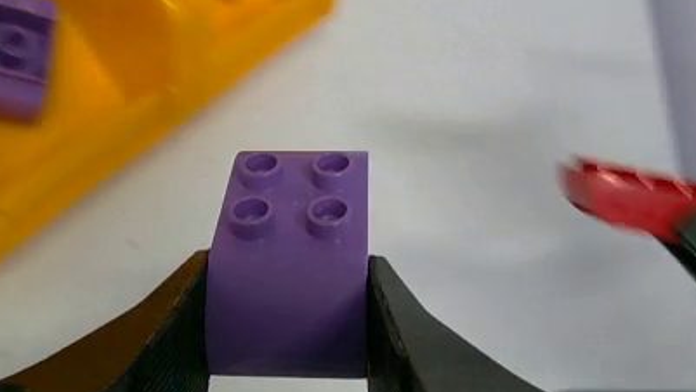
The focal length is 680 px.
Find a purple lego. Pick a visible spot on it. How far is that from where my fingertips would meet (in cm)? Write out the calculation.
Where the fingertips would meet: at (290, 265), depth ≈ 14.9 cm
Purple lego: at (290, 248), depth ≈ 13.4 cm
Forward = object depth - fingertip depth = 13.4 - 14.9 = -1.5 cm
Right of the fingertips ≈ 0.1 cm
Down from the fingertips ≈ -0.5 cm
Straight-line distance = sqrt(forward^2 + right^2 + down^2) = sqrt((-1.5)^2 + 0.1^2 + (-0.5)^2) = 1.6 cm
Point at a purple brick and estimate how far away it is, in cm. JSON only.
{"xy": [16, 19], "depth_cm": 30.0}
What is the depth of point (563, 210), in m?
0.567
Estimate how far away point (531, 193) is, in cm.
54.4
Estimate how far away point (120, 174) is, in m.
0.341
